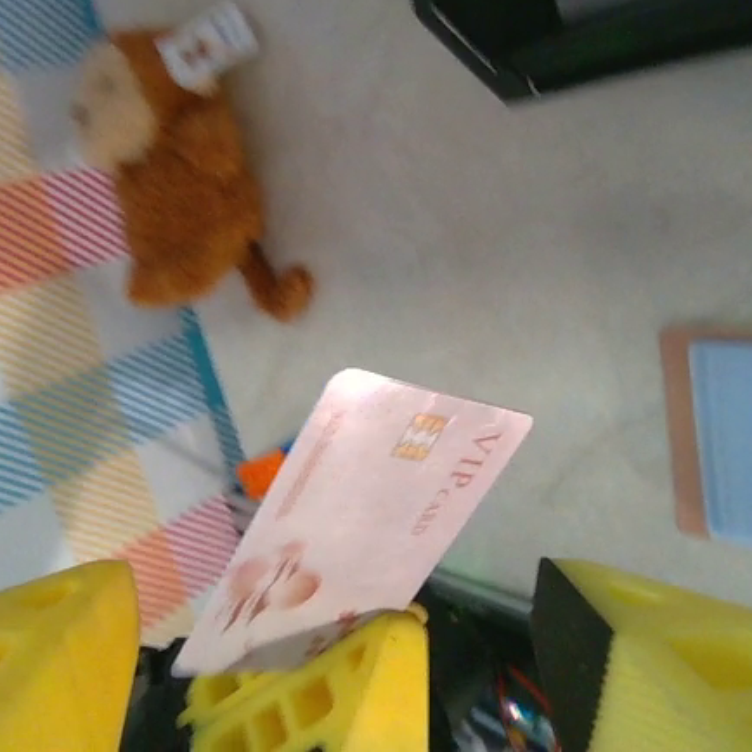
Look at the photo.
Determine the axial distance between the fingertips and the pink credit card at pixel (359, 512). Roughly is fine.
Around 0.04 meters to go.
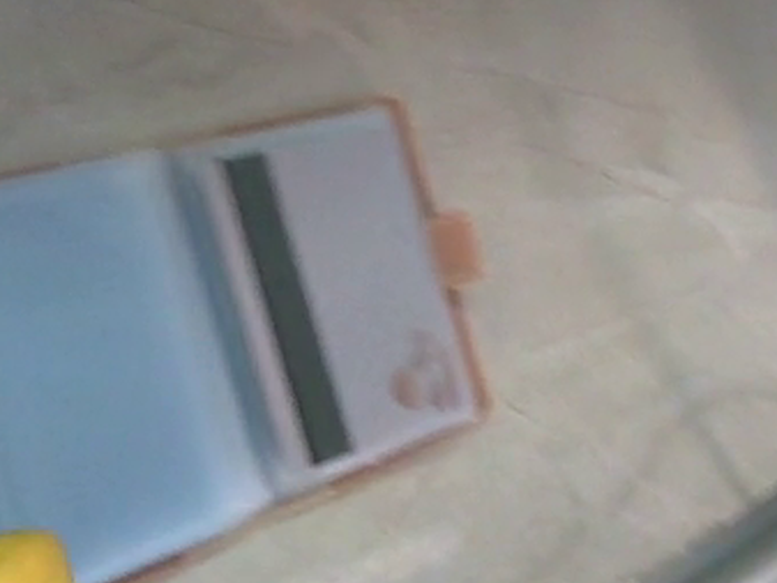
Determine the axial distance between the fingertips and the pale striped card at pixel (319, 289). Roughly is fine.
Around 0.15 meters to go.
